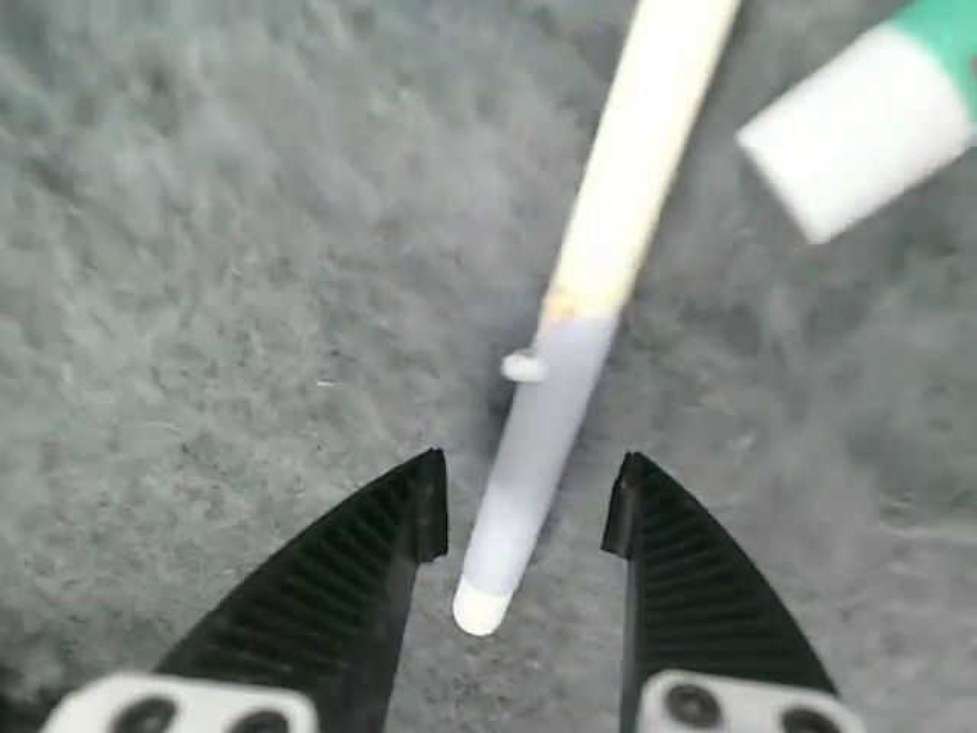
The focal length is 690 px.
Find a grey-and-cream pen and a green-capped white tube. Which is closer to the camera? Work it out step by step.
Grey-and-cream pen: pixel (557, 384), depth ≈ 11.5 cm
Green-capped white tube: pixel (855, 129), depth ≈ 8.7 cm
Depths: 8.7 < 11.5
Closer to the camera: green-capped white tube
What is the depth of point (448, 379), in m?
0.125
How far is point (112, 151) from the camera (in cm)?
10.8
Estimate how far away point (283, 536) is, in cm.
14.6
